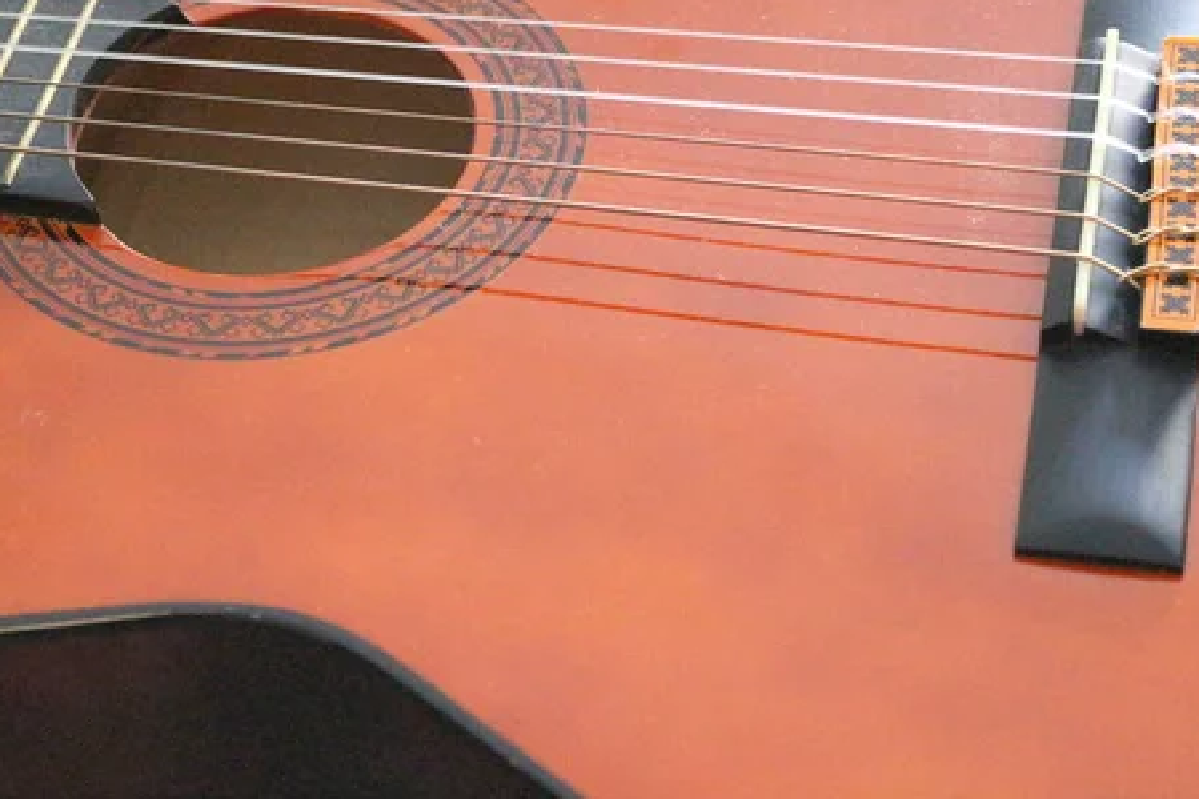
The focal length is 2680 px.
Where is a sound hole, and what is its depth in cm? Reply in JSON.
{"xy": [278, 145], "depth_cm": 63.3}
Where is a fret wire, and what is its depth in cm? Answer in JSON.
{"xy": [51, 89], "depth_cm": 55.6}
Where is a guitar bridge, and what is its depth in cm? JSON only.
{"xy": [1128, 265], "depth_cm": 49.0}
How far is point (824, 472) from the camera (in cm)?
48.3
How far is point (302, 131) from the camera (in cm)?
63.0
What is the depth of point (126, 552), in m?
0.49
